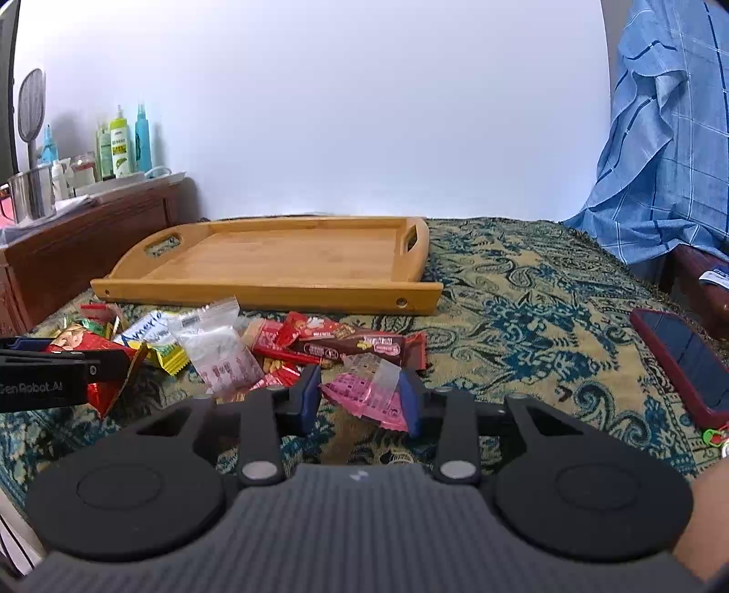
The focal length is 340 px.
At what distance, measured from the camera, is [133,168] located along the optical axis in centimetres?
65.3

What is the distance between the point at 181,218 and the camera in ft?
2.555

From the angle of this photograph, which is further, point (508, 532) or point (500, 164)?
point (500, 164)

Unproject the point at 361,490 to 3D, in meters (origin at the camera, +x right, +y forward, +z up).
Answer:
(0.000, 0.051, -0.034)

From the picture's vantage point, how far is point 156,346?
0.208 metres

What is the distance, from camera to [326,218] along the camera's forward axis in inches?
19.36

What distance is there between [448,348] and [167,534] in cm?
21.3

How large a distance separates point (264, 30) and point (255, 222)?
0.477 metres

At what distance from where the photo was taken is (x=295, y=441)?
0.527 ft

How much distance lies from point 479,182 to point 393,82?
278mm

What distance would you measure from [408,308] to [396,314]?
0.46 inches

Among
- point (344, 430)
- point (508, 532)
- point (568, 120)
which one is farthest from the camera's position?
point (568, 120)

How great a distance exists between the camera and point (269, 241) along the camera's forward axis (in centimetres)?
44.8

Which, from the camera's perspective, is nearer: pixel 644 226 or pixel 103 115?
pixel 644 226

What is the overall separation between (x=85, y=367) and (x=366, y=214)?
0.650 metres

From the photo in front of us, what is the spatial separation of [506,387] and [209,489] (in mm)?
185

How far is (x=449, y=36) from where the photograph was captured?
0.542 metres

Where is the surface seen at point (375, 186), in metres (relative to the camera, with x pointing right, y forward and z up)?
(0.033, 0.699, 0.220)

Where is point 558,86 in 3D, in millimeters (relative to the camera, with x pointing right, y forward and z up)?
(432, 550, 445)

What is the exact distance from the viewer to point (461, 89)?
0.591 meters

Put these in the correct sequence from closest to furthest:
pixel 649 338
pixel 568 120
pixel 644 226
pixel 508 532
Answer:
pixel 508 532, pixel 649 338, pixel 644 226, pixel 568 120

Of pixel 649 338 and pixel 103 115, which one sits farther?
pixel 103 115

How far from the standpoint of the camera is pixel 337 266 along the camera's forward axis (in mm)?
352
